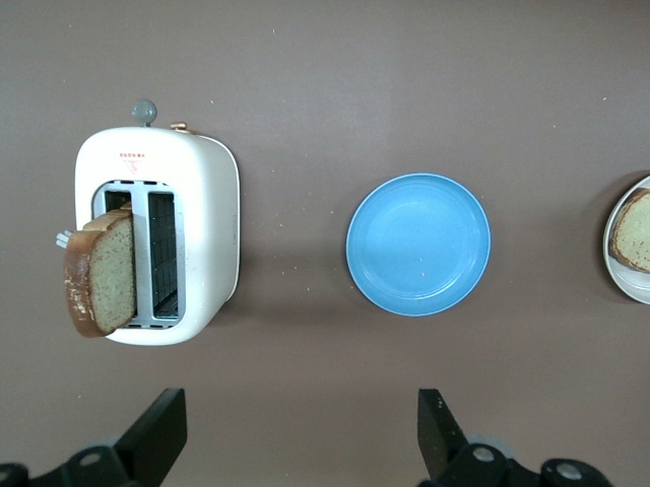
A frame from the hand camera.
<question>Determine the displacement, expressed in the gripper frame, that brings the fingertips to the white toaster near (198, 234). Report lengths in inches. Round it.</question>
<answer>5 left, 2 up, 9 forward</answer>
<question>Test item: indicate whether the blue plate near (419, 245) is located left or right of the gripper.</question>
<answer>right</answer>
<question>How far does the arm still need to advance before the fingertips are even with the blue plate near (419, 245) (inches)? Round it.</question>
<answer>16</answer>
